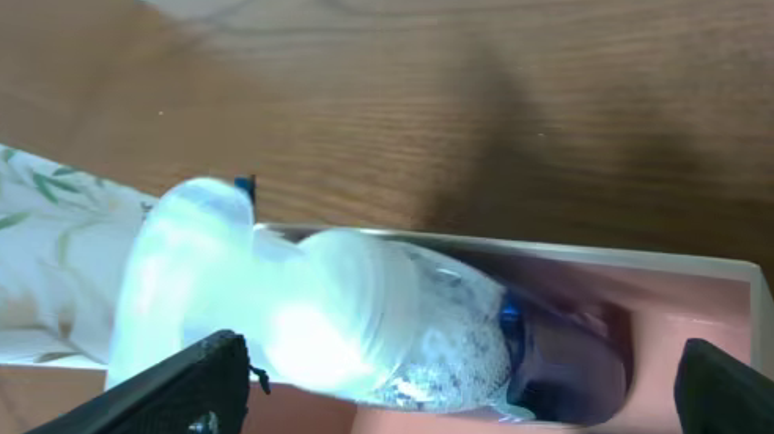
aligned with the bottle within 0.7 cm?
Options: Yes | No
No
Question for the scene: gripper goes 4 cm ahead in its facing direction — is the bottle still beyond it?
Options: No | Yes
No
